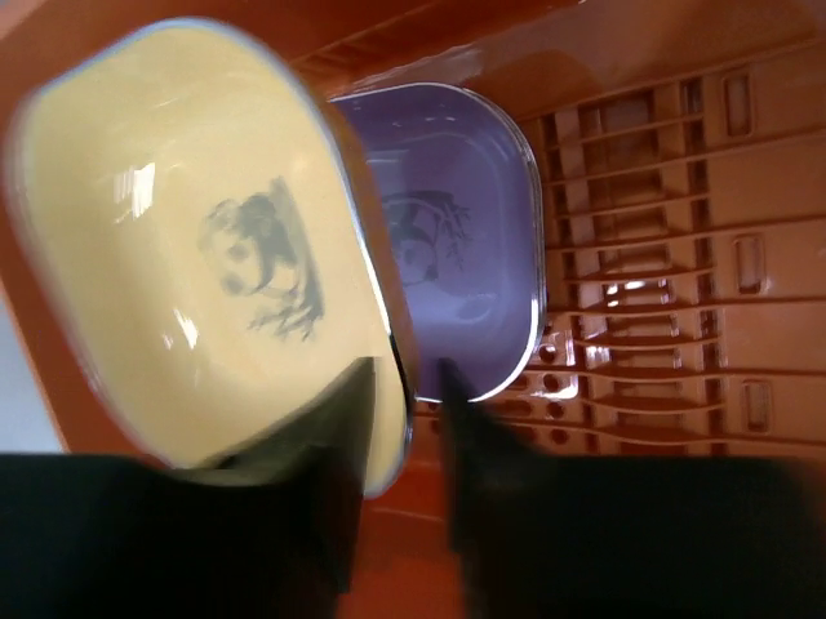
fingertip plane to the cream plate near (199, 222): 4.9 cm
the cream plate near (199, 222) lateral offset: left: 7.0 cm
required lateral move for the lavender plate near (452, 161): right
camera range to the lavender plate near (452, 161): 23.9 cm
